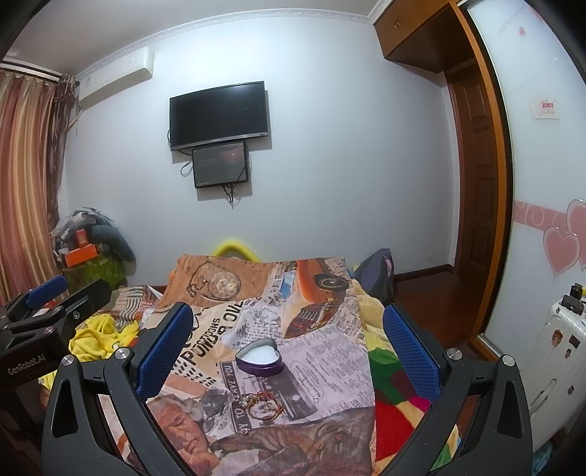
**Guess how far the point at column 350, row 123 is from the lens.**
1.51 meters

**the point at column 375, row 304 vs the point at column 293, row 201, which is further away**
the point at column 293, row 201

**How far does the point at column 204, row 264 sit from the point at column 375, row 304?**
0.68 meters

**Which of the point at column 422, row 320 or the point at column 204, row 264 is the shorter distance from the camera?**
the point at column 204, row 264

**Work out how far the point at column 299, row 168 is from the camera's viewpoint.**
1.58 meters

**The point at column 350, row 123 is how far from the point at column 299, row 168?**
0.55 meters

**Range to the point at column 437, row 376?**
0.06 meters

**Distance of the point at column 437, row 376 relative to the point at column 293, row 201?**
1.62 meters

